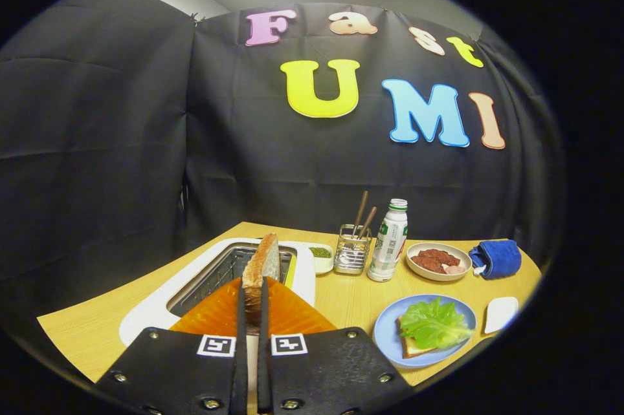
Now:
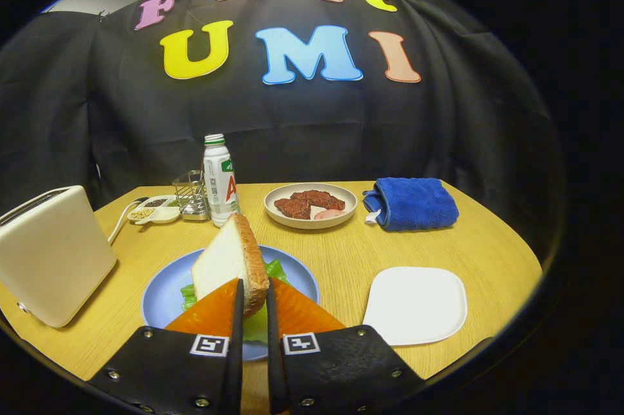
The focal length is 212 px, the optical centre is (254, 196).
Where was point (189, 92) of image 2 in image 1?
[314, 132]
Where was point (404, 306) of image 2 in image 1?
out of view
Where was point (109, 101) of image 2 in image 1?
[218, 122]
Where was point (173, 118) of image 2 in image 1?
[298, 157]
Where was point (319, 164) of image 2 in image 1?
[427, 222]
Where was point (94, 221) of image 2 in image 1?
hidden
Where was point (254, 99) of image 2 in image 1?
[380, 154]
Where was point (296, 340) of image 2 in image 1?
on the gripper
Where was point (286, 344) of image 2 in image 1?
on the gripper
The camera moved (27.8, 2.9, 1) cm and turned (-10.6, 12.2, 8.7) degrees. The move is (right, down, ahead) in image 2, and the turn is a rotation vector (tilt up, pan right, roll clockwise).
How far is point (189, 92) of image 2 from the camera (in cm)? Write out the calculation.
Match in image 1: (314, 132)
Lens distortion: too large to triangulate
Estimated depth ~ 68.6 cm
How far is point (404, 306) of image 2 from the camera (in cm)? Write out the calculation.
Match in image 1: out of view, so can't triangulate
Estimated depth ~ 16.1 cm
